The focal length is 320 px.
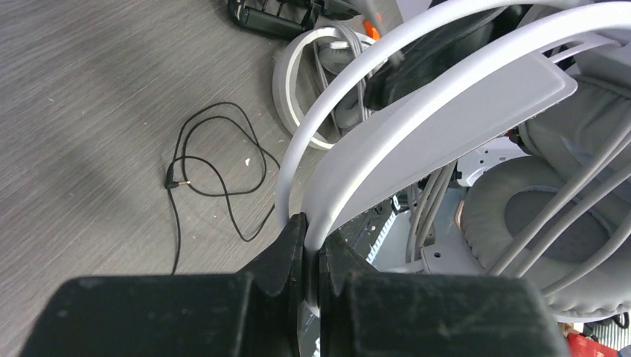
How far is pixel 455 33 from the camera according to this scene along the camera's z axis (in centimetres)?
14.7

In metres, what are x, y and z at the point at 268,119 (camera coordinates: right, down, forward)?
(-0.066, -0.086, 0.450)

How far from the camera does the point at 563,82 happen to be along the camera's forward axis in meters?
0.103

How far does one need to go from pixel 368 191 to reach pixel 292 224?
3.1 centimetres

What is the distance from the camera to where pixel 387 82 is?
0.458 ft

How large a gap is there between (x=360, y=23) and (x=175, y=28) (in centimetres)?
35.9

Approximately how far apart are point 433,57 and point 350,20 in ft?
1.594

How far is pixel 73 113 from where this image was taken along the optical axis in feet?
0.961

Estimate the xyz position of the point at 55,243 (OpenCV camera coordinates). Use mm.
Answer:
(-233, 57, 285)

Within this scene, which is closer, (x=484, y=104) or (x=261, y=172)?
(x=484, y=104)

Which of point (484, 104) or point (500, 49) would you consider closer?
point (500, 49)

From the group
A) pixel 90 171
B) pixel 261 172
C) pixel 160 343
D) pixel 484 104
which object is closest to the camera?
pixel 160 343

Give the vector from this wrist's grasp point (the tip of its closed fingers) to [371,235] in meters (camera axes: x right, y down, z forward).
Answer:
(0.110, 0.087, 0.469)

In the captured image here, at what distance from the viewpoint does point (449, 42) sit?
0.146m

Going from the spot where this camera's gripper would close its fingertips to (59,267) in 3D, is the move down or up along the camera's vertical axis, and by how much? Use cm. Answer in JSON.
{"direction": "down", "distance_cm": 6.1}

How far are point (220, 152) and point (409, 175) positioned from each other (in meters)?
0.326

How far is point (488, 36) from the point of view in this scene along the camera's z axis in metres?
0.161

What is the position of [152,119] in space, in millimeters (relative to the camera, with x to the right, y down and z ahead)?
(-174, -65, 342)

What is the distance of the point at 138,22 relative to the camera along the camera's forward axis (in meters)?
0.331

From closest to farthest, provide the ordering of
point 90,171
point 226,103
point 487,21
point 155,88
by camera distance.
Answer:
point 487,21 < point 90,171 < point 155,88 < point 226,103

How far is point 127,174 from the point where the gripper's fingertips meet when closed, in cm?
25.9

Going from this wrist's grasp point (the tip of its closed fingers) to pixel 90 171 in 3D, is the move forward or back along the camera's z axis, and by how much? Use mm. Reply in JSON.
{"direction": "forward", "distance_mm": 154}

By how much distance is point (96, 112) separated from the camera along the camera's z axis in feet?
1.003

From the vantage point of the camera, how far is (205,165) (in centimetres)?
38.6

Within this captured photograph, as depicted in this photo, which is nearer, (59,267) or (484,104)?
(484,104)

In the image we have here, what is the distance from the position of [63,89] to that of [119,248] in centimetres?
15.7

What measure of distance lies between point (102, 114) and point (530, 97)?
347 mm
